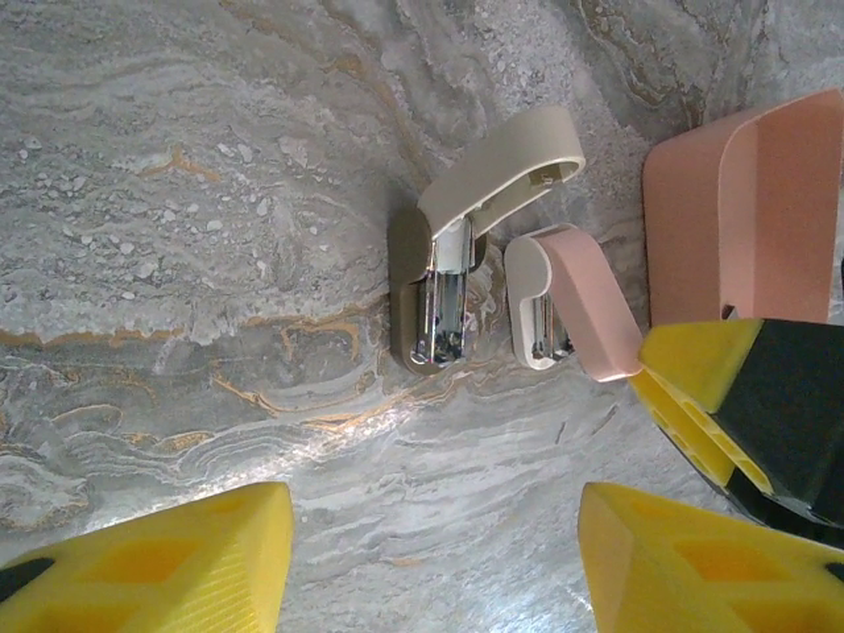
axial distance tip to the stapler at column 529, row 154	6.8 cm
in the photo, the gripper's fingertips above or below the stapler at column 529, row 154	below
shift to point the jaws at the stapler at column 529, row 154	2.4 cm to the right, 5.2 cm up
